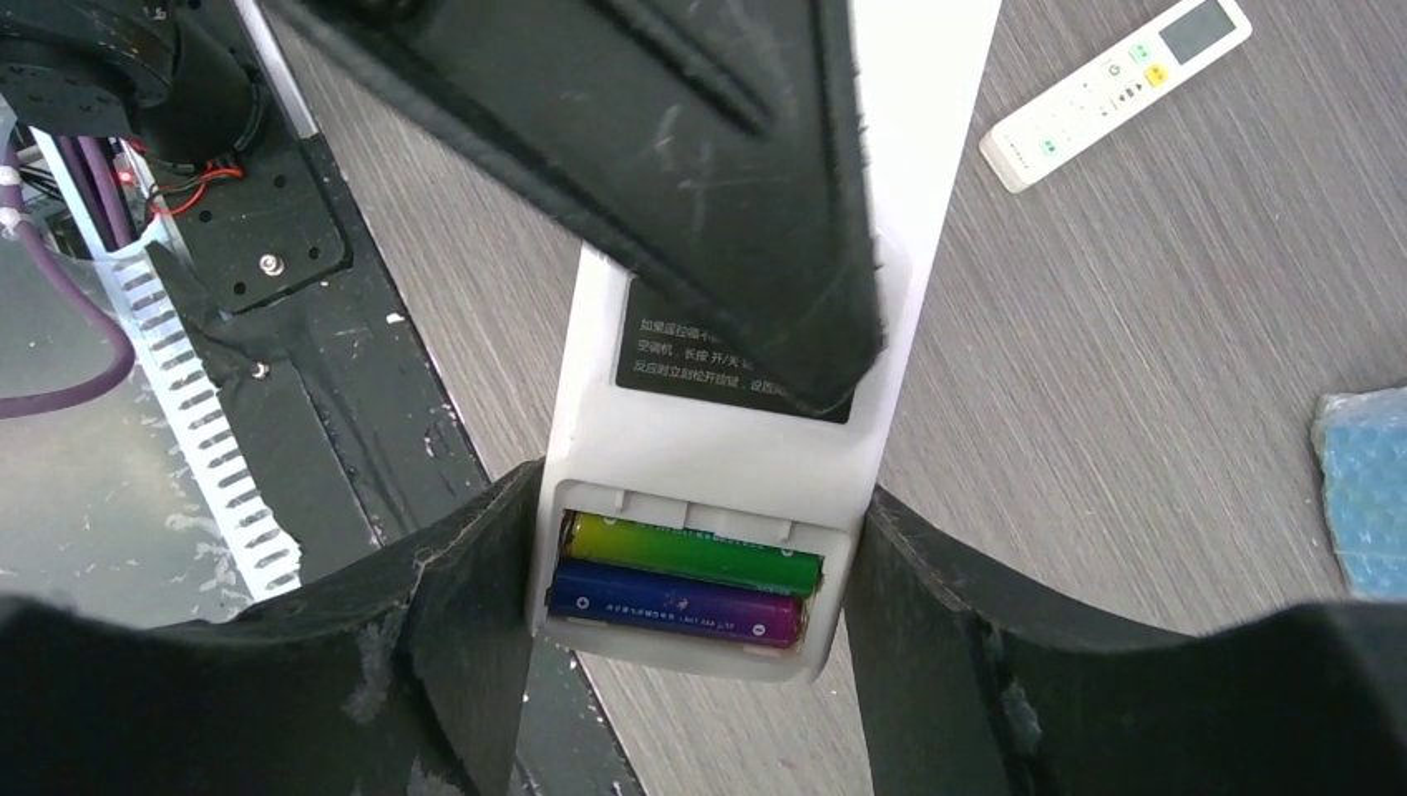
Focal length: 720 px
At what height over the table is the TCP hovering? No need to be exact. 22 centimeters
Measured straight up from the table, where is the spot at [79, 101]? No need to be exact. 10 centimeters
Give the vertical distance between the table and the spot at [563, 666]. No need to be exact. 0 centimeters
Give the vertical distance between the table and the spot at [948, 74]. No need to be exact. 27 centimeters
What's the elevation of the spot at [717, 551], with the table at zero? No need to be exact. 25 centimeters
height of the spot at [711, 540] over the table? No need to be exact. 25 centimeters
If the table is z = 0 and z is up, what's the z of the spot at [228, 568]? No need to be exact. 0 centimeters
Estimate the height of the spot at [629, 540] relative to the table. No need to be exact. 25 centimeters
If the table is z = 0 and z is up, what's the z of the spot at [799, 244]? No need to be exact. 27 centimeters
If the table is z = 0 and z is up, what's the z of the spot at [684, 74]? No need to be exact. 28 centimeters
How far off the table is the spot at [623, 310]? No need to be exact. 26 centimeters
